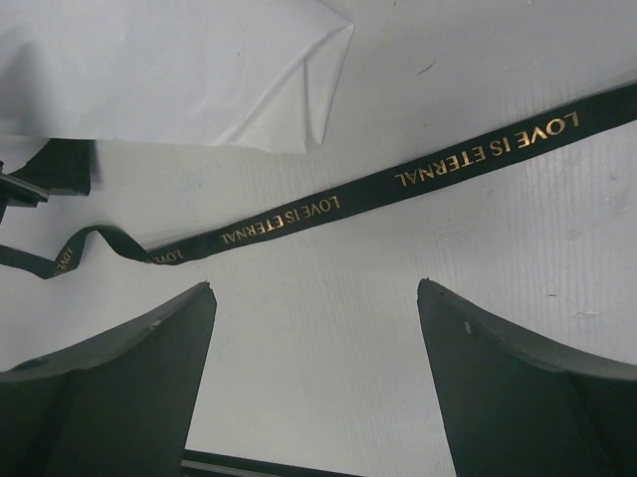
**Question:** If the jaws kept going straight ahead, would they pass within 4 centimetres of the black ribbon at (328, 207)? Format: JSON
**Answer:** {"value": false}

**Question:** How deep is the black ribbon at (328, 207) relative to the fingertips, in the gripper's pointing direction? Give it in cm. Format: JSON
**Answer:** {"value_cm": 13}

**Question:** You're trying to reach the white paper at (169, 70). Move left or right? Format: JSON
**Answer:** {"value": "left"}

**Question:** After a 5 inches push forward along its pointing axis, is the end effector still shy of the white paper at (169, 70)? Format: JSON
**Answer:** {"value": true}

